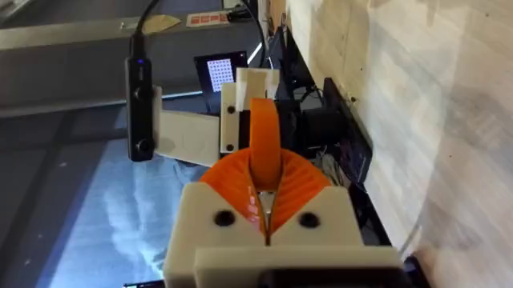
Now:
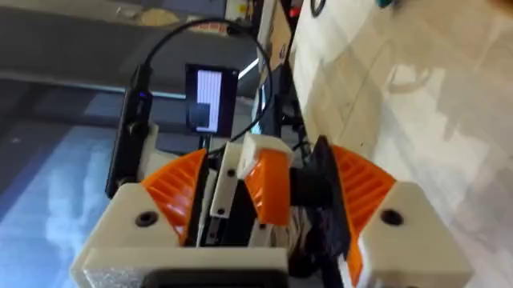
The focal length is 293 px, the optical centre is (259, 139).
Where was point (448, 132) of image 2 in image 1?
[429, 18]
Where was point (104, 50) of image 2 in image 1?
[119, 65]
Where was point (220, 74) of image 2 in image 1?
[228, 60]
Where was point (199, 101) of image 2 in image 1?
[215, 89]
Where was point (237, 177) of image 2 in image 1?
[238, 110]
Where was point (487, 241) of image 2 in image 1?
[480, 105]
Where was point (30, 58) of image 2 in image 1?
[56, 88]
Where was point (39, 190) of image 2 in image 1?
[93, 205]
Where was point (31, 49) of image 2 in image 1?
[55, 80]
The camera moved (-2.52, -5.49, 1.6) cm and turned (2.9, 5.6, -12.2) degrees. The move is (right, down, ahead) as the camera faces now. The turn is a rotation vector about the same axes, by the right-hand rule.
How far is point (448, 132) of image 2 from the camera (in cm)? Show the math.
Same point in image 1: (429, 18)
Lens distortion: small
Corrected for the turn = (429, 18) rotated by (-2.9, -5.6, 12.2) degrees = (409, 74)
Parallax in y = 74 - 132 = -58 px
Pixels from centre = 74 - 139 = -65 px
Depth = (focal length · move down - pixels from centre · move ahead) / parallax = (293 · (-5.49) - (-65) · 1.6) / (-58) = (-1608.57 - (-104)) / (-58) = -1504.57 / (-58) = 25.9 cm
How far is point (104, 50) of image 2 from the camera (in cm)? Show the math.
Same point in image 1: (119, 65)
Lens distortion: small
Corrected for the turn = (119, 65) rotated by (-2.9, -5.6, 12.2) degrees = (103, 45)
Parallax in y = 45 - 50 = -5 px, too small to triangulate
Depth ≈ 307.8 cm
